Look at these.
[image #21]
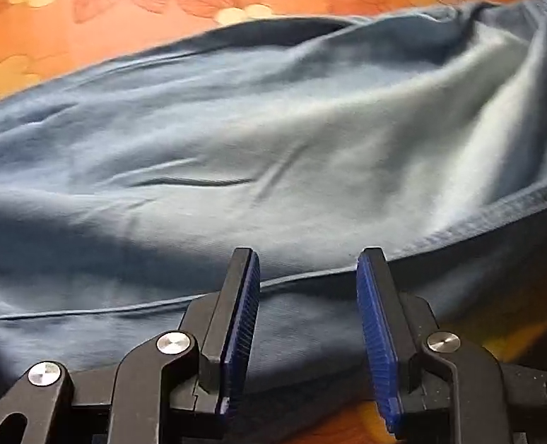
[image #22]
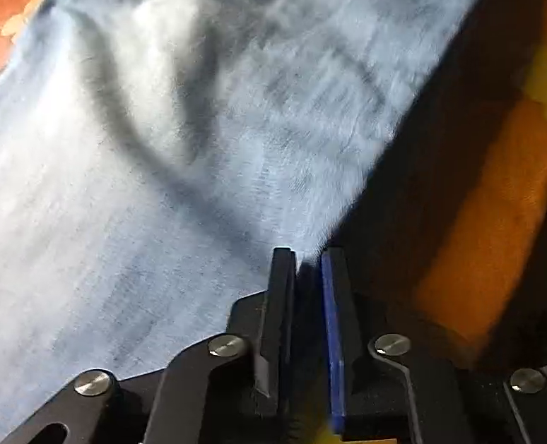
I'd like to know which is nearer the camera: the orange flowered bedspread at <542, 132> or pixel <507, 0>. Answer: the orange flowered bedspread at <542, 132>
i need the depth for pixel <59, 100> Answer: 7.5 in
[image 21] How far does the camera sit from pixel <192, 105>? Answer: 8.8 in
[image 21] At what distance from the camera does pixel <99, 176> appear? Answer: 7.6 in
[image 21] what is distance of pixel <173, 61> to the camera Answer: 9.6 in
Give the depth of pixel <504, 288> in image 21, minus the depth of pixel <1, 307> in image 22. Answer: 1.5 in
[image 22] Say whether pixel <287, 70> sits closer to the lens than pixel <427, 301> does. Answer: no
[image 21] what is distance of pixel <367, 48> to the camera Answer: 10.2 in
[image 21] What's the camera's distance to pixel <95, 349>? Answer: 5.4 in
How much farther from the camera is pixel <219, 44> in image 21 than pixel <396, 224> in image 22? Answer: 4.3 in
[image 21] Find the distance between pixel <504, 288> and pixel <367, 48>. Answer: 6.7 in
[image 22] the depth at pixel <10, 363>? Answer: 5.3 in
